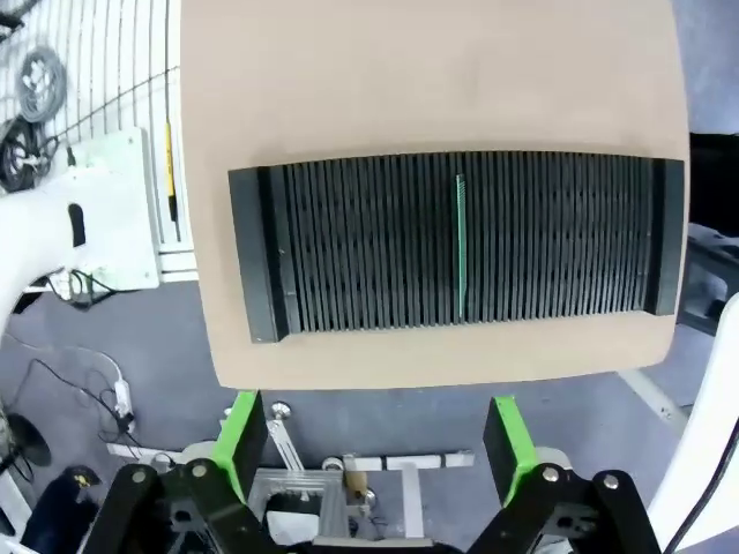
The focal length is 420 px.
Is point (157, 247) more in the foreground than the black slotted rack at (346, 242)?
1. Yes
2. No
2
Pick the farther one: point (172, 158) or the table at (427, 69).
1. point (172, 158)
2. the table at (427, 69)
1
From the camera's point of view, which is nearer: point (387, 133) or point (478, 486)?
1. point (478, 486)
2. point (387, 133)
2
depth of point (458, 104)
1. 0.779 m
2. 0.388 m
2
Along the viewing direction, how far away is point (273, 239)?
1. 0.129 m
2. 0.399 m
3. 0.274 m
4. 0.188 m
2
